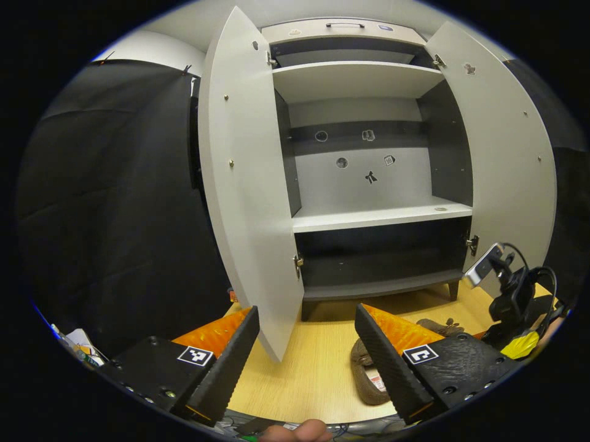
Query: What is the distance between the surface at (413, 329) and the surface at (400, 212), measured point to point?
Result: About 37.2 centimeters
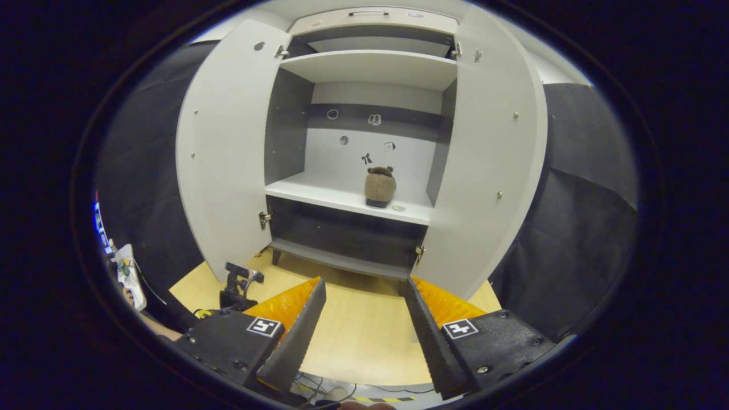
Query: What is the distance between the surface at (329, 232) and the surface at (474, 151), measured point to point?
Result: About 54.6 centimeters
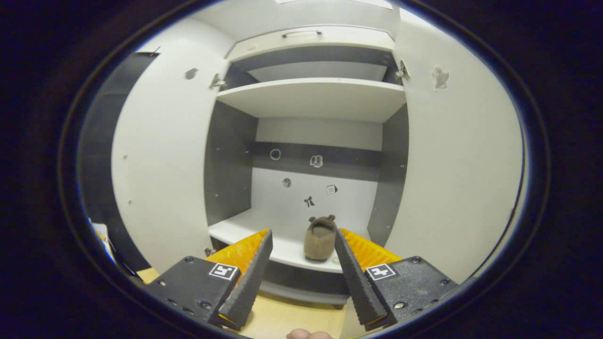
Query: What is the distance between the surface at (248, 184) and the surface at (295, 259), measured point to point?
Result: About 40.2 centimeters
